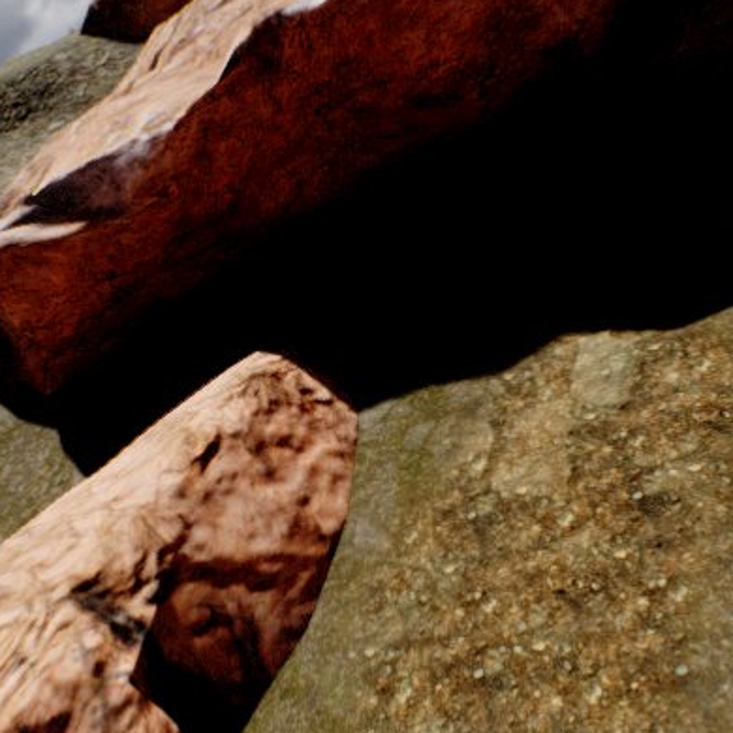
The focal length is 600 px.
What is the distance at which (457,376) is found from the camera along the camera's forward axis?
14736 millimetres

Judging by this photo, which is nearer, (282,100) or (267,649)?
(267,649)

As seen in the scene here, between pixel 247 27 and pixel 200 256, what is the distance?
7.76 m

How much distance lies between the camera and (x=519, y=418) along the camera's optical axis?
1326 cm

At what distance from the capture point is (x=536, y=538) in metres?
11.4

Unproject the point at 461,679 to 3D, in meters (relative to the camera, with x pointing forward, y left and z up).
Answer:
(10.18, -1.60, -5.34)

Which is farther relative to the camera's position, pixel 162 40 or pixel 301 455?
pixel 162 40

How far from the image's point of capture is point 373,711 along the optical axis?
10.3 metres

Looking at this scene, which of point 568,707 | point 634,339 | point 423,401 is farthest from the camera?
point 423,401

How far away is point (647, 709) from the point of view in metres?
8.94

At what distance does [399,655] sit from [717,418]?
7.38 m

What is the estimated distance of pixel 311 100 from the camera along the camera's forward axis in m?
18.4

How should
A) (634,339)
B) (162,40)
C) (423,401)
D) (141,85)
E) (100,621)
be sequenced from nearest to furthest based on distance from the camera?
(100,621) → (634,339) → (423,401) → (141,85) → (162,40)

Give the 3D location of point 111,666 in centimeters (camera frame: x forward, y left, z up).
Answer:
(1000, 437, -514)

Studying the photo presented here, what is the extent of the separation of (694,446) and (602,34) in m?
15.7

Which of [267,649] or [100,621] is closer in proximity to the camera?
[100,621]

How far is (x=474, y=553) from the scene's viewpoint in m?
11.6

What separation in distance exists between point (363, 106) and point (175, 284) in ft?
29.4

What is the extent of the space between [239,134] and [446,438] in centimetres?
1123

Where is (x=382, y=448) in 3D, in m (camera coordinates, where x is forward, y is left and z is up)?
(14.24, -0.35, -1.96)

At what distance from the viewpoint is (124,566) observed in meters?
11.6

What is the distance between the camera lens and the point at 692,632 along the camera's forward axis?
9.41 metres

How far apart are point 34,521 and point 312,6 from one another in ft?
50.9
